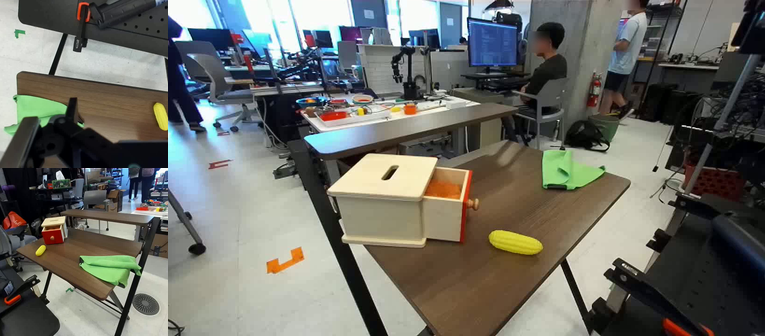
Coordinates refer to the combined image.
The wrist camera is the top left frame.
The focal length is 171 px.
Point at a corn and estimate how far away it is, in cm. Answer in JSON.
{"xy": [161, 116], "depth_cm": 50.0}
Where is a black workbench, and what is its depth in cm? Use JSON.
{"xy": [147, 46], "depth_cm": 44.5}
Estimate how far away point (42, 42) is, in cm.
127.4
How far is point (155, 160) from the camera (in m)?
0.083
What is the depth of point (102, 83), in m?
0.516
